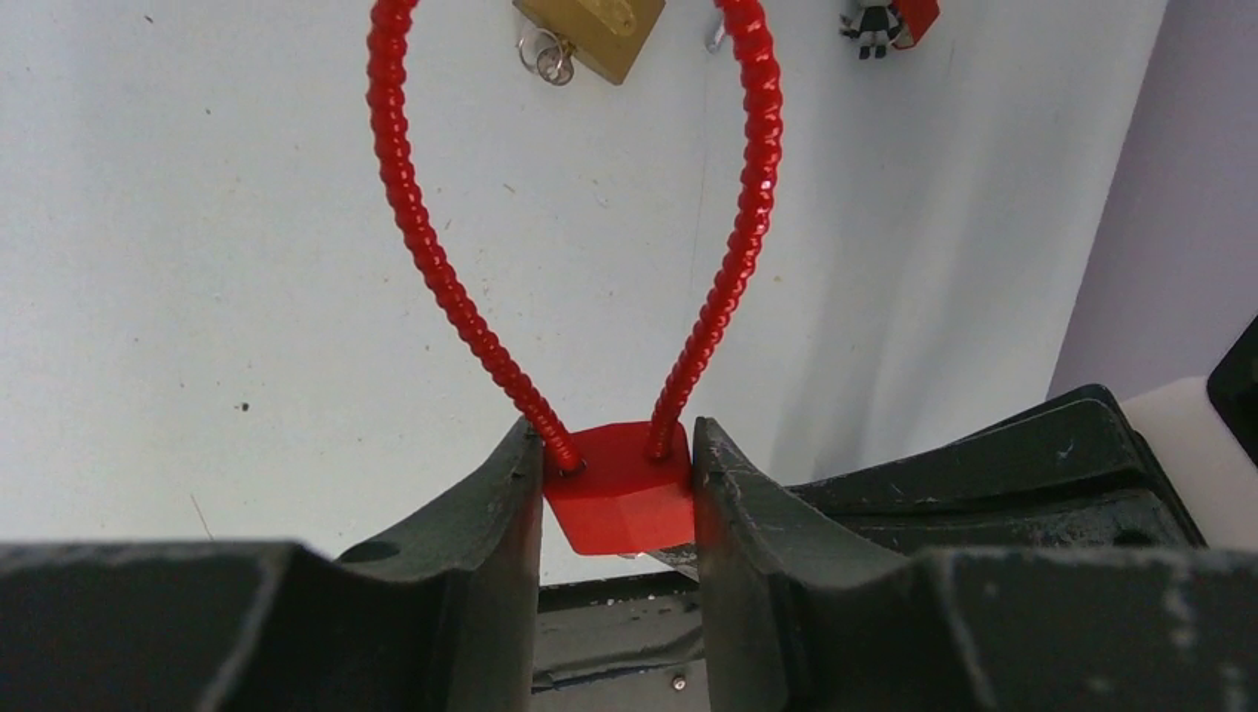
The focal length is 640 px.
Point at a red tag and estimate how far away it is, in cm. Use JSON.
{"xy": [622, 505], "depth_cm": 13.7}
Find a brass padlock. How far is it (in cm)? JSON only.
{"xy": [595, 33], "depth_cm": 32.0}
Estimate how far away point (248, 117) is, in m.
0.278
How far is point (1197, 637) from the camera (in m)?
0.031
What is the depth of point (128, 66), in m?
0.256
